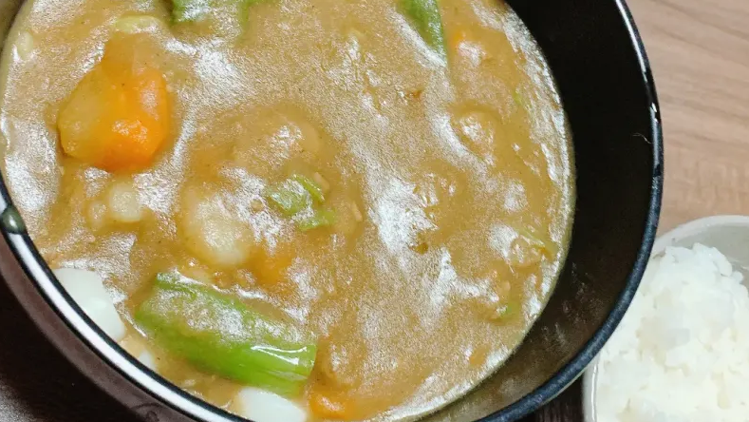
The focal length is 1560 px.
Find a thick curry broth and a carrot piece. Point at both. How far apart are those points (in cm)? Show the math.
Thick curry broth: at (312, 116), depth ≈ 40.0 cm
Carrot piece: at (118, 110), depth ≈ 37.2 cm
Offset across the image ≈ 4.4 cm
Depth offset = 40.0 - 37.2 = 2.8 cm
Distance = √(offset across the image² + depth offset²) = √(4.4² + 2.8²) = 5.2 cm
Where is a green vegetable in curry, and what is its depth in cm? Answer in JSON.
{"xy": [224, 335], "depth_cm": 37.3}
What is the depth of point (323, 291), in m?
0.389
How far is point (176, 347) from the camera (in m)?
0.372
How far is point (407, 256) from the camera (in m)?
0.399
